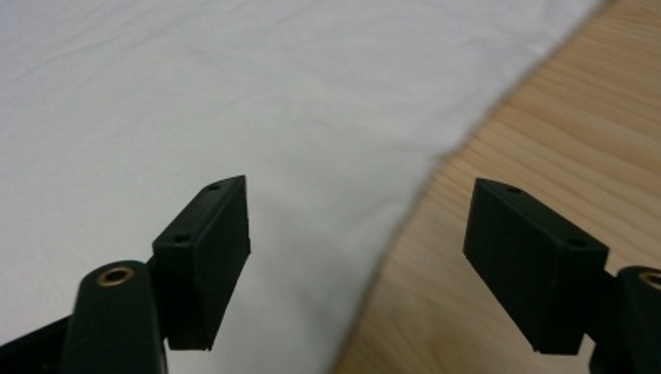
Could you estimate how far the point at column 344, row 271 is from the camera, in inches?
Estimated at 5.2 in.
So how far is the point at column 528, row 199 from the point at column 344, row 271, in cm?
~6.8 cm
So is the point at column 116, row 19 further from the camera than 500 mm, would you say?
No
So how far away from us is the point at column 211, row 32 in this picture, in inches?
Roughly 8.3 in.
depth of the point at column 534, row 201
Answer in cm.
It's about 8.5 cm away.
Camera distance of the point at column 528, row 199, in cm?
Somewhere near 8.6 cm.
